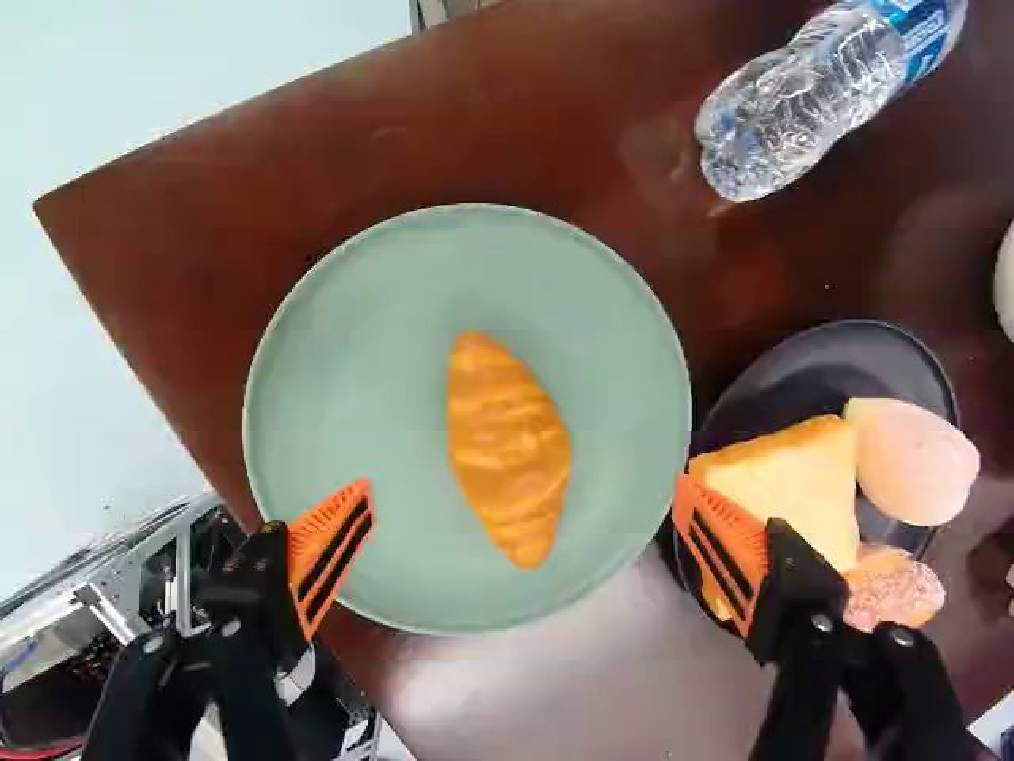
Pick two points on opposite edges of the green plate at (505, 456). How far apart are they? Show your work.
Actual size ≈ 25.4 cm
Edges: (328, 256), (610, 574)
Size in pixels = √((610 - 328)² + (574 - 256)²) = 425 px
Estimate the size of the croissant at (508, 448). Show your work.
Actual size ≈ 11.9 cm
Edges: (508, 352), (508, 557)
Size in pixels = 557 - 352 = 205 px
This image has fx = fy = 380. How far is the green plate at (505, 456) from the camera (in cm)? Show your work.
Depth = focal length · actual size / size in pixels = 380 · 25.4 / 425 = 22.7 cm
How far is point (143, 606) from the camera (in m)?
0.446
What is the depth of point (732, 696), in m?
0.321
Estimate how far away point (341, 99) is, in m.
0.192
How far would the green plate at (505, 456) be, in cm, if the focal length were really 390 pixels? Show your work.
Depth = focal length · actual size / size in pixels = 390 · 25.4 / 425 = 23.3 cm
